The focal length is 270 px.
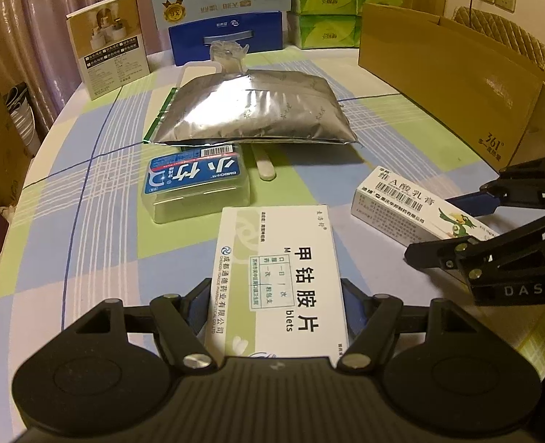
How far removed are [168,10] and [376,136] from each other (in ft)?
1.41

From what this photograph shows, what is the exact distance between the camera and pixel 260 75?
0.22 m

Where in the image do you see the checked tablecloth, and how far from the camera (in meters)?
(97,203), 0.226 meters

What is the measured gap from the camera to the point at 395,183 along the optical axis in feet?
0.62

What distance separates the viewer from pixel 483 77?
201mm

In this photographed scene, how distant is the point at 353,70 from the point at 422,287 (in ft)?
1.30

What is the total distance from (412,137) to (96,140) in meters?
0.40

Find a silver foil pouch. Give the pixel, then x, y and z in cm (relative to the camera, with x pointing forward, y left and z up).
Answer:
[257,109], at (21.4, 1.3, 9.4)

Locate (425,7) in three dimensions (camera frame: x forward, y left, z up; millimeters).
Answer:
(639, -557, 781)

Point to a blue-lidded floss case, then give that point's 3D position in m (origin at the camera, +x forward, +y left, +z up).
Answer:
(197, 183), at (0.190, 0.054, 0.027)

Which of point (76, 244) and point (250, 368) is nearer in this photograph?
point (250, 368)

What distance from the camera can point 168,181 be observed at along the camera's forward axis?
19.2 centimetres

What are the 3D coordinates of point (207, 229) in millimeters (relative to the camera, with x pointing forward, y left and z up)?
(202, 50, -6)

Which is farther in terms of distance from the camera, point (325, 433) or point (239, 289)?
point (239, 289)

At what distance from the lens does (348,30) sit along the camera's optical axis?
18.35 inches

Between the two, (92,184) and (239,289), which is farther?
(92,184)

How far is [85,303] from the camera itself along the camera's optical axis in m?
0.16

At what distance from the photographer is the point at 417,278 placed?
0.17 meters

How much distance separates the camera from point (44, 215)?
0.22 metres

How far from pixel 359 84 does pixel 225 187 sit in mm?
305

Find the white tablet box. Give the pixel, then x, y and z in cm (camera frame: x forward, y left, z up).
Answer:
(279, 280), at (13.9, -0.4, -3.1)
